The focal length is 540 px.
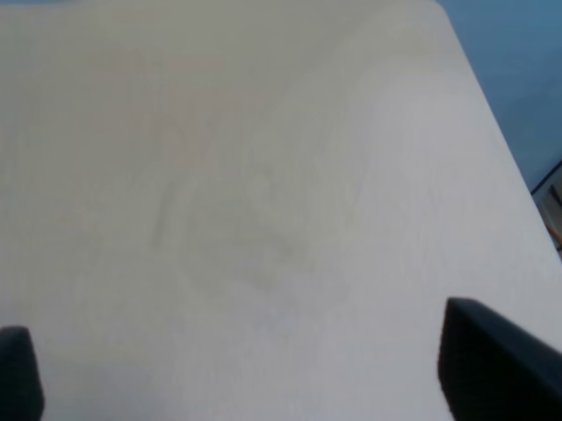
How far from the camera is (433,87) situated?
54.3cm

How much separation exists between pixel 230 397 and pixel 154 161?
208 millimetres

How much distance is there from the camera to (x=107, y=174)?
44.3 centimetres

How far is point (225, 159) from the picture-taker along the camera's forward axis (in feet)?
1.524

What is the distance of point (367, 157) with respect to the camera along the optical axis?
0.483 metres

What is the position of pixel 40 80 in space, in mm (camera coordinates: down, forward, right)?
(-129, 493, -222)

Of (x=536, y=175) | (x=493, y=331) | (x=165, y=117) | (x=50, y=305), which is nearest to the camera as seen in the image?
(x=493, y=331)

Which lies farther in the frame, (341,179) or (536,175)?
(536,175)

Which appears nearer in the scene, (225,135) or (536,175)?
(225,135)

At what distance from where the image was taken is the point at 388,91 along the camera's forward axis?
0.533 meters

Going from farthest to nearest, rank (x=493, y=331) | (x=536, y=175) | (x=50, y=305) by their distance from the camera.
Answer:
(x=536, y=175) > (x=50, y=305) > (x=493, y=331)

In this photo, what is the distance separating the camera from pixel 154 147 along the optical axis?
0.463 metres

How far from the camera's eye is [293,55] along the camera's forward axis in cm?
54.9

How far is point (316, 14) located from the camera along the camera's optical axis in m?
0.591

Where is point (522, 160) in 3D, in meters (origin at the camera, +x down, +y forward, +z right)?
(-0.129, 1.124, 0.491)

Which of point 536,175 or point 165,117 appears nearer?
point 165,117

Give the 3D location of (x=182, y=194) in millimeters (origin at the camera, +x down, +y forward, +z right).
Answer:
(-23, 439, -84)

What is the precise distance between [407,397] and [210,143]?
0.262m

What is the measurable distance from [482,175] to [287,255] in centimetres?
19.8

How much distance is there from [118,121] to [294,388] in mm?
277

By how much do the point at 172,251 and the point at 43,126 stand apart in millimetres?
168

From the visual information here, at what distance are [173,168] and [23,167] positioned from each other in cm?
11.8

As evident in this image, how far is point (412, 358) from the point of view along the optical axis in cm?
38.0
